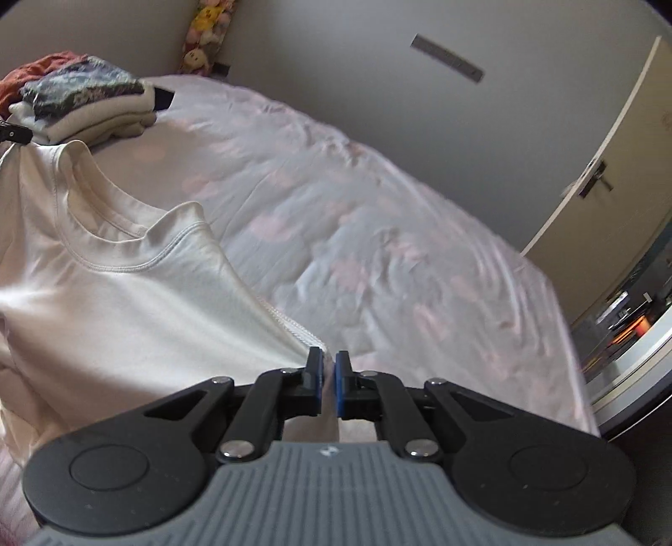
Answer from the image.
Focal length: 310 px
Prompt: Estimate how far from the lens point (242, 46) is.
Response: I'd say 5.2 ft.

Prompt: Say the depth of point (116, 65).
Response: The camera is 3.8 ft from point (116, 65).

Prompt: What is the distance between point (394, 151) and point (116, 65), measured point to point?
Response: Somewhere around 5.8 ft.

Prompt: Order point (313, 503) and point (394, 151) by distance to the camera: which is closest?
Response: Going with point (313, 503).

